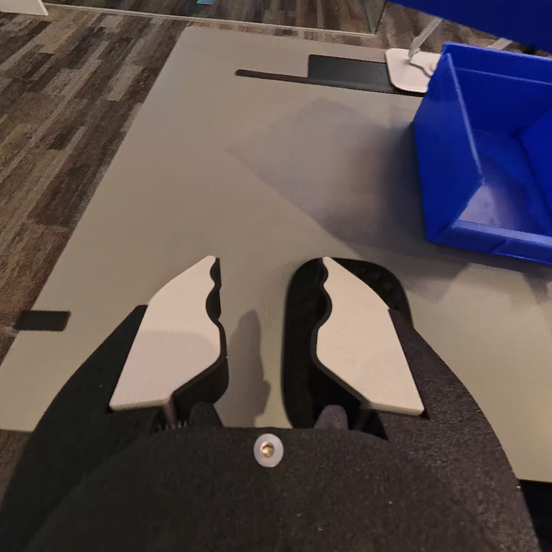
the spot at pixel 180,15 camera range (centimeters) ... 221.3
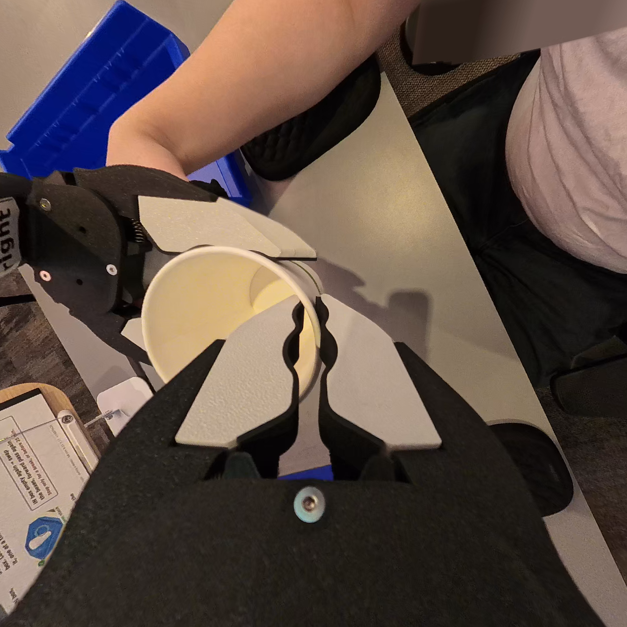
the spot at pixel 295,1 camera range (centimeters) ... 20.7
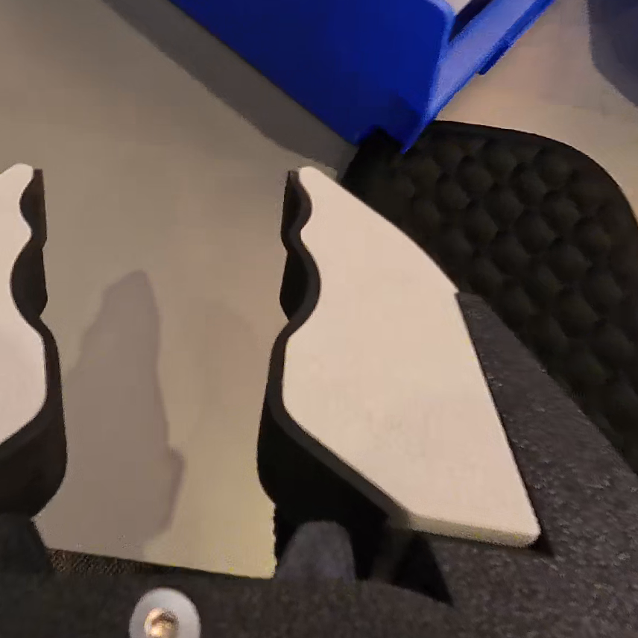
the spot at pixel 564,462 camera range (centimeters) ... 8.1
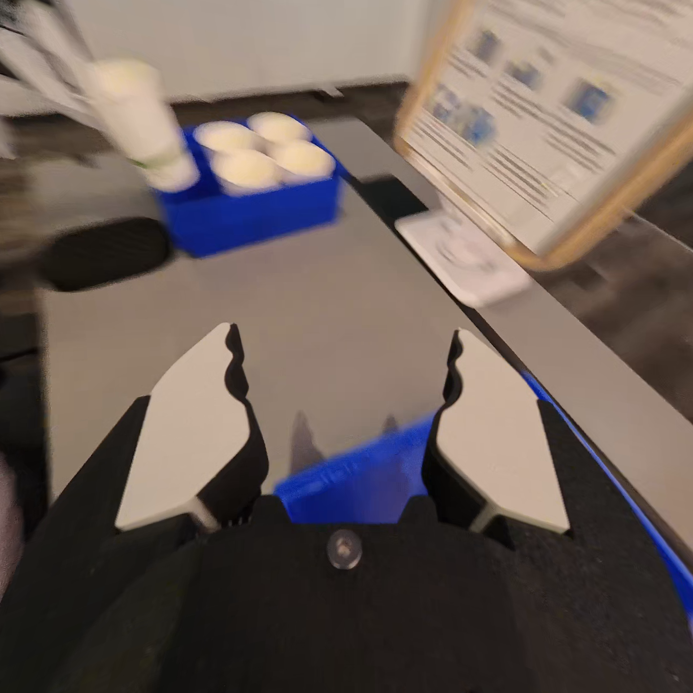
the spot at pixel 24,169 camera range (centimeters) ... 172.8
